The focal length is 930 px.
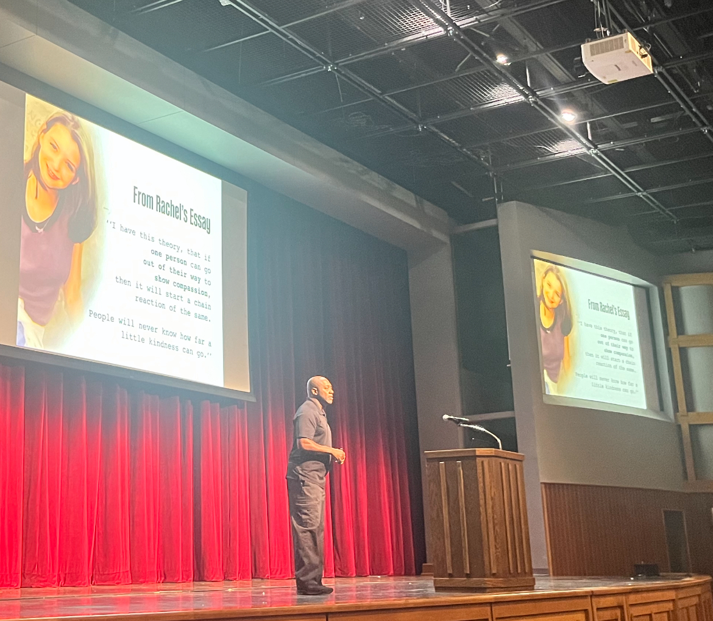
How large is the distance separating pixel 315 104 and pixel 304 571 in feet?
15.2

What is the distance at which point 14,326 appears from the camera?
19.7ft

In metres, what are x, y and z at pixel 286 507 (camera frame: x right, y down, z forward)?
(-0.63, 1.79, 8.42)

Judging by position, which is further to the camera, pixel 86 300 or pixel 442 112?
pixel 442 112

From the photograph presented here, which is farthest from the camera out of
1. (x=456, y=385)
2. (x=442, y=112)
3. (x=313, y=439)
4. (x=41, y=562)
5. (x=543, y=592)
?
(x=456, y=385)

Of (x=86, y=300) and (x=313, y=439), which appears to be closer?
(x=313, y=439)

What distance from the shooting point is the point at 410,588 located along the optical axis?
5.75 m

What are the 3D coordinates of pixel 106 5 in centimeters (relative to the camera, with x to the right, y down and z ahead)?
(-179, -218, 664)

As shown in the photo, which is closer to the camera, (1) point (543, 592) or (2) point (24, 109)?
(1) point (543, 592)

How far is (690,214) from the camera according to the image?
36.9 feet

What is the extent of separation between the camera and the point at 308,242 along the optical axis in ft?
31.0

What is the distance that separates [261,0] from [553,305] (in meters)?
5.23

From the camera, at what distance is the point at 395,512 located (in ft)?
32.3

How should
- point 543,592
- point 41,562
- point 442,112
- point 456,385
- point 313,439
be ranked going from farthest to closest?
1. point 456,385
2. point 442,112
3. point 41,562
4. point 313,439
5. point 543,592

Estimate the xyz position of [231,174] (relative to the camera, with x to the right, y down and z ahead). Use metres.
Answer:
(-1.15, -1.26, 8.59)

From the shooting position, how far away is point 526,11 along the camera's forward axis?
6.94m

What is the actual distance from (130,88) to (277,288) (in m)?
2.64

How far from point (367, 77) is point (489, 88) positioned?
1.08 metres

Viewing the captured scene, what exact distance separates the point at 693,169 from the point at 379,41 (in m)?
4.48

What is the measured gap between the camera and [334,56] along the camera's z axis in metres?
7.50

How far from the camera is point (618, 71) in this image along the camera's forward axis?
21.1ft

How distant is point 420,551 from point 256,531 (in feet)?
8.76

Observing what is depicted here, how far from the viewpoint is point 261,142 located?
8148 mm
